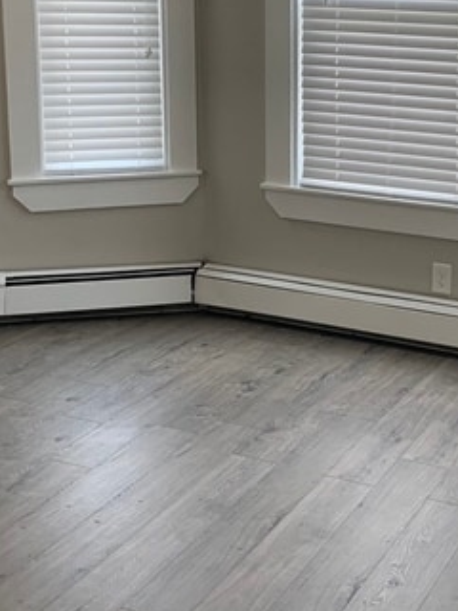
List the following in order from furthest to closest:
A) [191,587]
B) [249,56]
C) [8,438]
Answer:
1. [249,56]
2. [8,438]
3. [191,587]

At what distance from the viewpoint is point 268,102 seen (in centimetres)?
421

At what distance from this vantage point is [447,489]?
311 centimetres

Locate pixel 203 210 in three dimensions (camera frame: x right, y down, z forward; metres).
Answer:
(-0.11, -0.40, 4.51)

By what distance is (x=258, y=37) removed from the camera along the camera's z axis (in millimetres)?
4163

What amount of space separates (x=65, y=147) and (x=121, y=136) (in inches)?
8.9

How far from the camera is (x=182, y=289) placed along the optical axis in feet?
14.8

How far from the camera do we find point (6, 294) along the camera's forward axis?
14.4 ft

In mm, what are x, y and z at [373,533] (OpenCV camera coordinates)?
(389, 603, 2900)

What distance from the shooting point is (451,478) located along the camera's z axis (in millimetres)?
3171

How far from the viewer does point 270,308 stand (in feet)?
14.4

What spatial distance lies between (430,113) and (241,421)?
53.5 inches

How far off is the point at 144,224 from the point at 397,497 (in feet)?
6.12

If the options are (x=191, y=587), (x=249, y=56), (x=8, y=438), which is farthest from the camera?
(x=249, y=56)

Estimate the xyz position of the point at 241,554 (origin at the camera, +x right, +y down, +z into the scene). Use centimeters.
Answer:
(4, 63, 282)

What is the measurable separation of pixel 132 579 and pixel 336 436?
3.09 feet

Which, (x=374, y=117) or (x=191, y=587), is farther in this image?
(x=374, y=117)

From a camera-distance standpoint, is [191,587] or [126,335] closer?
[191,587]

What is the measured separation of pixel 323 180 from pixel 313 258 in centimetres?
33

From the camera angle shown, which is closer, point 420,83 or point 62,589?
point 62,589

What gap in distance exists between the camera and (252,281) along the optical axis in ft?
14.4

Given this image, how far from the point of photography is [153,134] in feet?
14.4

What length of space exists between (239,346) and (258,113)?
3.10ft
